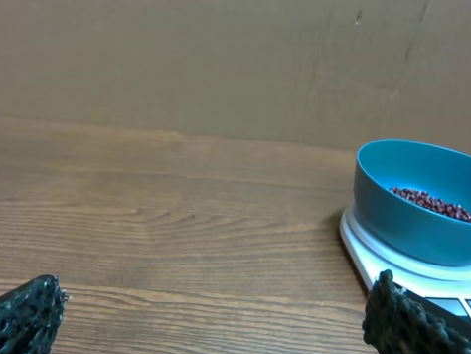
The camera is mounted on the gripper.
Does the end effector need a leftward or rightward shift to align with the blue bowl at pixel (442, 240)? right
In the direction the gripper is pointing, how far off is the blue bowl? 15.1 centimetres
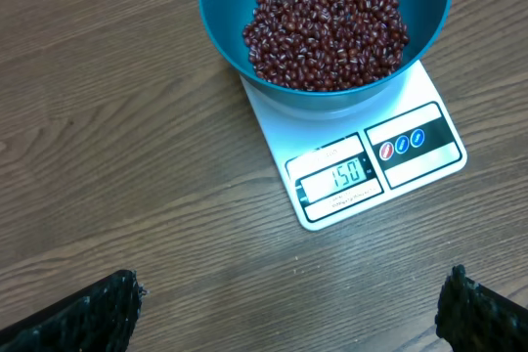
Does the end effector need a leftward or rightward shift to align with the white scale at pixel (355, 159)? right
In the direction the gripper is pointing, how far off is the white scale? 17.6 centimetres
